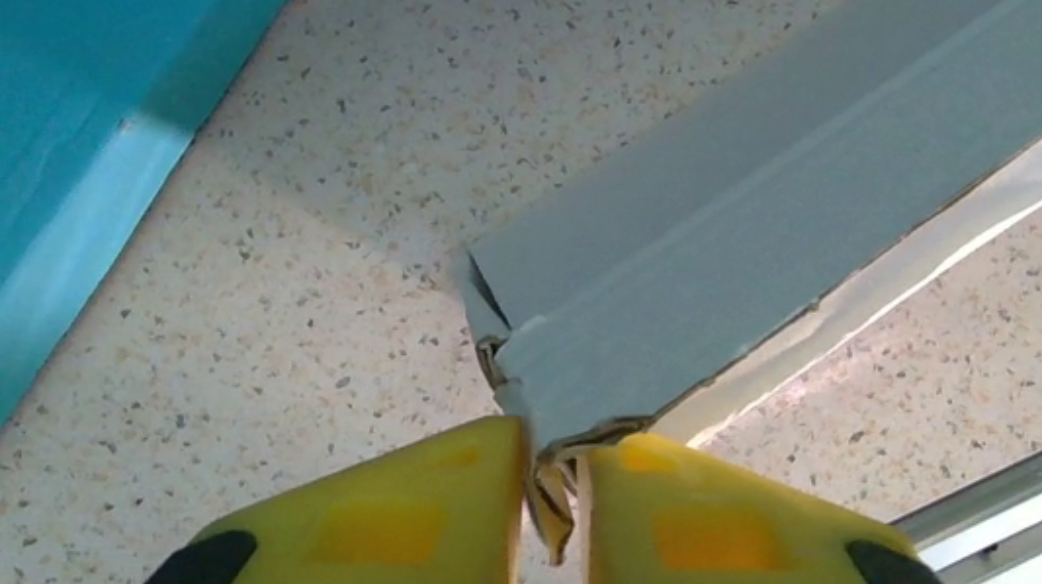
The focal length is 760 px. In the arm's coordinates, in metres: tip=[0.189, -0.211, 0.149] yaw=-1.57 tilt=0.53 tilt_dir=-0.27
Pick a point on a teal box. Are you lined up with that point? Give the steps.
Teal box: pixel (51, 67)
Going straight down, the gripper lands at: (549, 459)
Gap right in the image ~ -0.109 m
Gap up in the image ~ 0.066 m
Image right, in the arm's axes = (cos(yaw), sin(yaw)) = (cos(-1.57), sin(-1.57)) = (0.001, -1.000)
Image up, in the arm's axes = (-sin(yaw), cos(yaw)) = (1.000, 0.001)
Move = gap right * image right + gap up * image up = -0.109 * (0.001, -1.000) + 0.066 * (1.000, 0.001) = (0.066, 0.109) m
Goal = tip + move = (0.189, -0.211) + (0.066, 0.109) = (0.255, -0.102) m
Distance to move = sqrt(0.066**2 + 0.109**2) = 0.127 m
Lined up (within 0.02 m)? 0.127 >= 0.02, so no
